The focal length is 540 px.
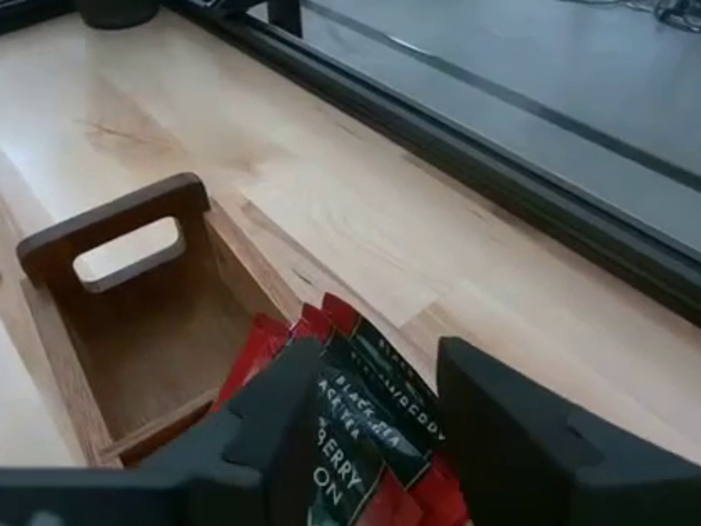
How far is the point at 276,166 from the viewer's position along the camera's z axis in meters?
0.313

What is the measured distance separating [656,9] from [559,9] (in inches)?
15.54

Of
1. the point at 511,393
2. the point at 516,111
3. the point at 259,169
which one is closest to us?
the point at 511,393

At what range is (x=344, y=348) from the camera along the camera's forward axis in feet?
0.477

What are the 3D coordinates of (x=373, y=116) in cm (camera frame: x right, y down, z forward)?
(1.4, -9.0, 33.4)

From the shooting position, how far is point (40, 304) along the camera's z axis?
182 mm

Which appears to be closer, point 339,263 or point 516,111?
point 339,263

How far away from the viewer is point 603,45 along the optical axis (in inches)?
86.79

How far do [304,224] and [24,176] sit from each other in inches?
6.77

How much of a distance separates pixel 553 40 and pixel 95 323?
2409 mm

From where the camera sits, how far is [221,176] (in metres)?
0.307

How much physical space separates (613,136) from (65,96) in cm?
177.8

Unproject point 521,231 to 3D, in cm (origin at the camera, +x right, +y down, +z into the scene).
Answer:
(8.5, -1.6, 27.4)

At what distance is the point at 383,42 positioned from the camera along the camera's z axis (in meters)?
2.242

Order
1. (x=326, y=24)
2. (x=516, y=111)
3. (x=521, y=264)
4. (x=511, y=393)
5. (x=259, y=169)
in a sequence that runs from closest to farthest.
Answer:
(x=511, y=393)
(x=521, y=264)
(x=259, y=169)
(x=516, y=111)
(x=326, y=24)

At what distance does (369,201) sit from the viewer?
0.291m

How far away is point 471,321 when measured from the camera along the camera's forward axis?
237 millimetres

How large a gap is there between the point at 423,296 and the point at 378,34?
7.429ft

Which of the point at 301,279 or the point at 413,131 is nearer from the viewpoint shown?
the point at 301,279

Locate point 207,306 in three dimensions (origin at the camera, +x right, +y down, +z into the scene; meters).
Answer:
(-0.060, 0.018, 0.228)

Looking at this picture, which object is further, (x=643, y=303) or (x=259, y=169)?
(x=259, y=169)

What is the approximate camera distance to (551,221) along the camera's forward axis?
0.268 metres

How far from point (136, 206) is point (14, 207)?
0.466 ft
